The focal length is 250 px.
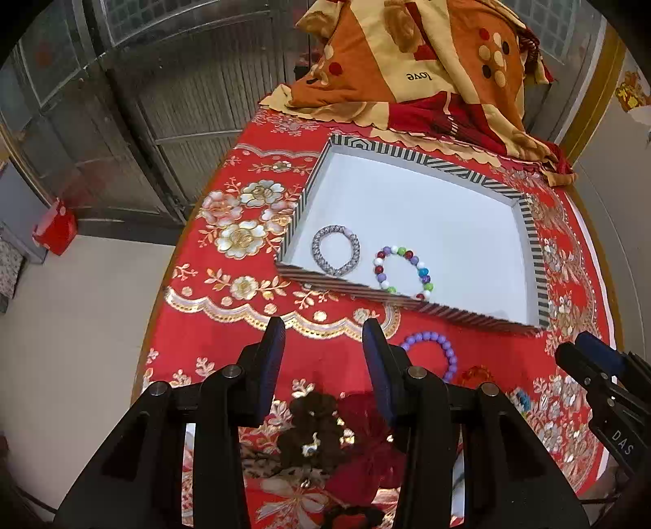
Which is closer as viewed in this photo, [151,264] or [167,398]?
[167,398]

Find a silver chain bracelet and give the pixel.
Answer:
[336,255]

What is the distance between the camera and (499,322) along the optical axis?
0.214m

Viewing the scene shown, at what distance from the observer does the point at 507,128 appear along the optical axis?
370mm

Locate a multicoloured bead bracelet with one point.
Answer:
(404, 273)

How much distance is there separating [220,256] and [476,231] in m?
0.338

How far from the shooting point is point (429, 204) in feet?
1.046

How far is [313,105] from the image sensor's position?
1.405 feet

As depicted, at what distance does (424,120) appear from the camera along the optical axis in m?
0.394

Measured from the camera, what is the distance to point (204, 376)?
218 mm

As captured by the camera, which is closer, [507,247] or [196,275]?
[196,275]

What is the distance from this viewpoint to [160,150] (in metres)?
0.856

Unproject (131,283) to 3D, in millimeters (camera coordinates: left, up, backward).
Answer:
(1121, -99, -1159)

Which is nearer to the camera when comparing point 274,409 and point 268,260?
point 274,409

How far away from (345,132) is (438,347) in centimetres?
37.3

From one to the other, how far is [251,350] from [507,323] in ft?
0.837

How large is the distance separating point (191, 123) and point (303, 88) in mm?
574

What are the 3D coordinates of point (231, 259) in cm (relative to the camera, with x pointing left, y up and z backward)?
(10.6, 0.8, -28.1)

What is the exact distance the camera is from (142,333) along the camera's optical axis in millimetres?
1042
